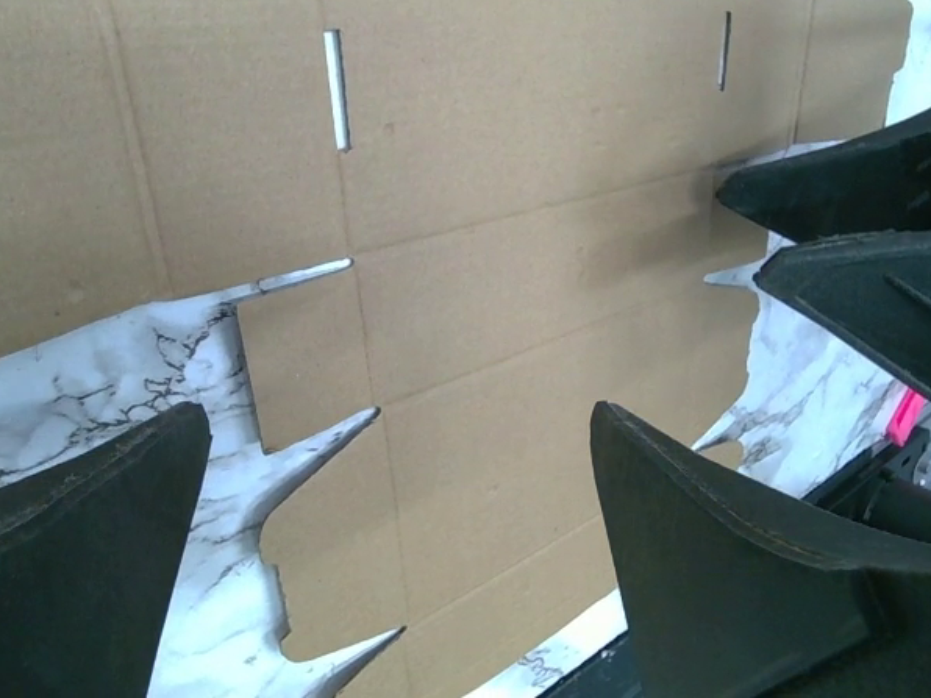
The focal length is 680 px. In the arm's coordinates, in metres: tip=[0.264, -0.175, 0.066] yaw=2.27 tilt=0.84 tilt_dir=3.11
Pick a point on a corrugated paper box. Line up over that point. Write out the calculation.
Corrugated paper box: at (66, 100)
Where the gripper would land: (290, 355)
Error right in the picture ≈ -0.048 m
Error up in the picture ≈ 0.067 m
Picture right, in the arm's axes = (cos(yaw), sin(yaw)) = (cos(2.27), sin(2.27)) = (-0.644, 0.765)
Picture up, in the arm's axes = (-sin(yaw), cos(yaw)) = (-0.765, -0.644)
Move = error right × picture right + error up × picture up = -0.048 × (-0.644, 0.765) + 0.067 × (-0.765, -0.644) = (-0.020, -0.080) m
Target = tip + move = (0.264, -0.175) + (-0.020, -0.080) = (0.244, -0.255) m
Distance to move = √((-0.020)² + (-0.080)²) = 0.082 m
Lined up before moving (within 0.02 m)? 0.082 ≥ 0.02, so no
